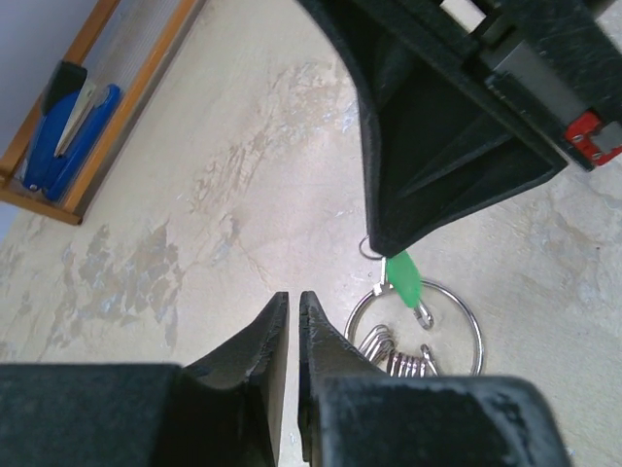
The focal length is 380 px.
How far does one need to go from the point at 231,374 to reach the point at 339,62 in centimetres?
31.6

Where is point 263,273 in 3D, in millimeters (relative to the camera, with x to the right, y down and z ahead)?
(-40, 29, 293)

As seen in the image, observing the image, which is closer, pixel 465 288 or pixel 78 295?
pixel 465 288

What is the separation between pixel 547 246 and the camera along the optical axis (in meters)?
0.218

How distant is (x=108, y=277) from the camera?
0.367 m

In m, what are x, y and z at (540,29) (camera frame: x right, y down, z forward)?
(0.047, -0.043, 0.078)

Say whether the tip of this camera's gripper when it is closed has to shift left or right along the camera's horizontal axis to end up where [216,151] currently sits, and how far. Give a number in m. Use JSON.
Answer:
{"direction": "left", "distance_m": 0.087}

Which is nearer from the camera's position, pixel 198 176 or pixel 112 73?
pixel 198 176

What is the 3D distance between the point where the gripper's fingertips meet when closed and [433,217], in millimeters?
65

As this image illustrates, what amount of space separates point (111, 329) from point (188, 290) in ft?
0.299

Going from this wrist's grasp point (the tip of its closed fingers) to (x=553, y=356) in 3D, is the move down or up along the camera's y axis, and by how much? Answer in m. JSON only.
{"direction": "down", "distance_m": 0.039}

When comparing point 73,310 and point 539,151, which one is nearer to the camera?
point 539,151

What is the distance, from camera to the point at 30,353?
38.0 cm

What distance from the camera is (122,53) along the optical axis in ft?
1.581

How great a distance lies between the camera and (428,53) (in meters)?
0.090

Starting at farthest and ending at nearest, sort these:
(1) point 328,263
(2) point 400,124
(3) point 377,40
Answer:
(1) point 328,263 → (2) point 400,124 → (3) point 377,40

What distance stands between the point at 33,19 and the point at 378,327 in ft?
1.878

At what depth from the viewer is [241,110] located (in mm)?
363

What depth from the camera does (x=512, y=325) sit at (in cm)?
21.3

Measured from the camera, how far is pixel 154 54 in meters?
0.418

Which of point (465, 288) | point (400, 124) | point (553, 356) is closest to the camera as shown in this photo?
point (400, 124)

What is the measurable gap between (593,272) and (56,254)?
1.597 ft

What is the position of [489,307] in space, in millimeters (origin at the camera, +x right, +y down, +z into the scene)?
(102, 42, 221)

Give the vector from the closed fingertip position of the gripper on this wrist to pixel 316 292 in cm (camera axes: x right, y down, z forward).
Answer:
(0.8, 1.5, 12.2)

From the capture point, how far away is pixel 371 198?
143 mm

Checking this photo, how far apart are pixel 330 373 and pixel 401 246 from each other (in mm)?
96

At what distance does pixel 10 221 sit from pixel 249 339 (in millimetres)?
547
